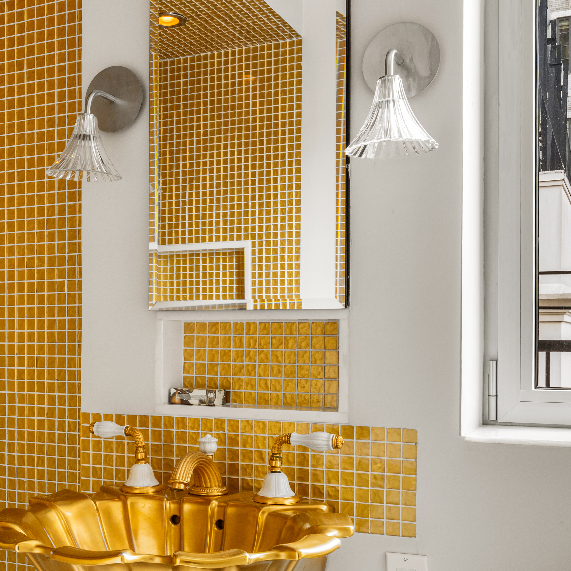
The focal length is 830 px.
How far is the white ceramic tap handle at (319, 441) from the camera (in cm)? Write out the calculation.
Endpoints: (289, 434), (341, 444)
Real size: about 8.6 cm
Apparent size = sqrt((341 - 289)^2 + (444 - 434)^2) = 53 px
Depth = focal length * real size / apparent size = 830 * 8.6 / 53 = 134.7 cm
